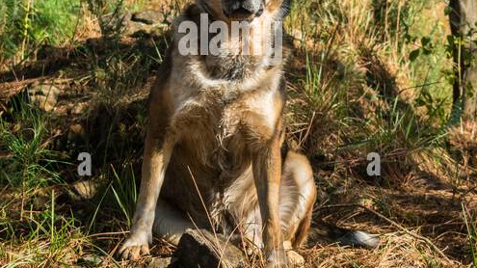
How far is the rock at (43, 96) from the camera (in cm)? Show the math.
Endpoints: (21, 93), (60, 93)
True size ≈ 24.9 cm
Size in pixels = 60 − 21 = 39 px
Focal length ≈ 1020 px
Distance from the camera = focal length × true size ÷ size in pixels = 1020 × 24.9 ÷ 39 = 651.2 cm
